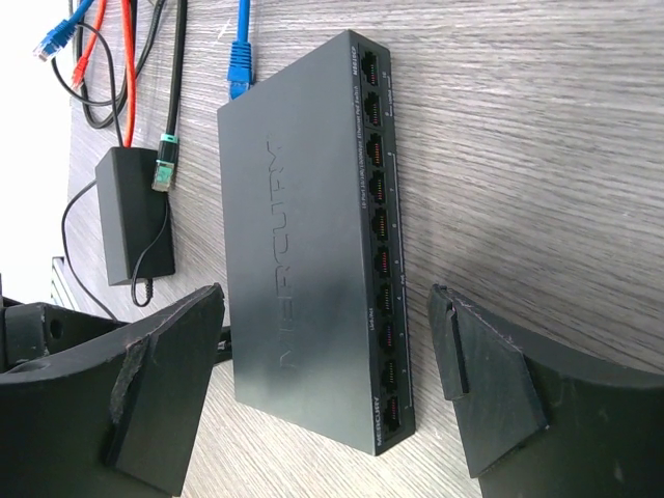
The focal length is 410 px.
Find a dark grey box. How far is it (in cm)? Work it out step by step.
Pixel: (312, 223)
Opposite edges: (301, 59), (326, 436)
Span in the image = √((326 - 301)² + (436 - 59)²) = 378 px
Actual span ≈ 15.6 cm
Distance from the camera = focal length × actual span / span in the image = 410 × 15.6 / 378 = 16.9 cm
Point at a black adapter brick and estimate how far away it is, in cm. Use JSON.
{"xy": [132, 210], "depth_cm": 31.3}
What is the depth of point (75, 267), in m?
0.589
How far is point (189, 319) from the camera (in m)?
0.117
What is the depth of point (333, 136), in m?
0.158
